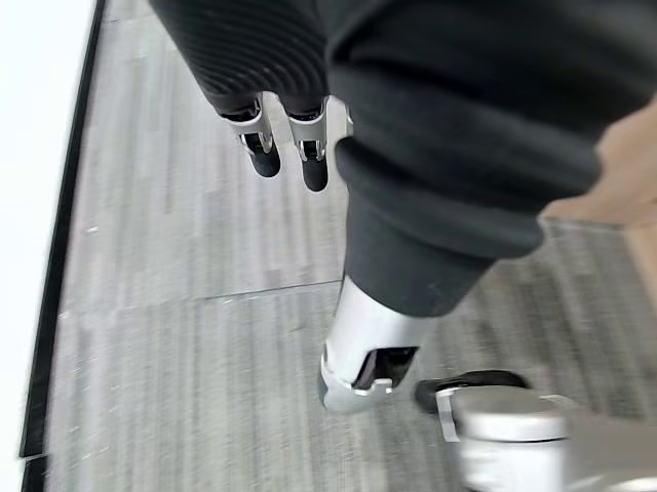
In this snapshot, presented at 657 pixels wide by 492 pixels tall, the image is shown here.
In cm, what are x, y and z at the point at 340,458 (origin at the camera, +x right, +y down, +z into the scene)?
(0.8, 32.9, 53.9)

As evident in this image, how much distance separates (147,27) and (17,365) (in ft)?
3.128

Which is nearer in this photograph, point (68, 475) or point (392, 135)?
point (392, 135)

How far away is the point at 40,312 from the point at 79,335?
0.322 ft

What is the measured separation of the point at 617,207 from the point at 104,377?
974 mm

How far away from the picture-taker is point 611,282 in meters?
0.561

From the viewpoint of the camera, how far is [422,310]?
0.220ft

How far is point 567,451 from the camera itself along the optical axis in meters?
0.101

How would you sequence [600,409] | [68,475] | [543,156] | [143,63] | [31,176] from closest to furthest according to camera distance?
1. [543,156]
2. [600,409]
3. [68,475]
4. [31,176]
5. [143,63]

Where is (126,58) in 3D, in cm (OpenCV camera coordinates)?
(-59.3, -58.0, 92.1)

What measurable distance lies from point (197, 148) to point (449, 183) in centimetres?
85.7

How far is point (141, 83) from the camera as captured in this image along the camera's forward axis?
2.891ft

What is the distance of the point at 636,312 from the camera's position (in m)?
0.541

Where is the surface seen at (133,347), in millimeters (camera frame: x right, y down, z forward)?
(-407, 174, 654)

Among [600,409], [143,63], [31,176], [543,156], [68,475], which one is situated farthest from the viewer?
[143,63]

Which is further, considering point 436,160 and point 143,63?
point 143,63

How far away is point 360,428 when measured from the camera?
54.8 centimetres

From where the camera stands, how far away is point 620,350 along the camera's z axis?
52.9cm

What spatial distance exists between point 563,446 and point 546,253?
0.586 meters

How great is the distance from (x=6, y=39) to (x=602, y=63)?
1098 millimetres

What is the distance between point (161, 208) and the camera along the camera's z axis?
0.748 meters

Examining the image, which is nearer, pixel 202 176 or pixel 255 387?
pixel 255 387

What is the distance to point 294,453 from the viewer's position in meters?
0.552
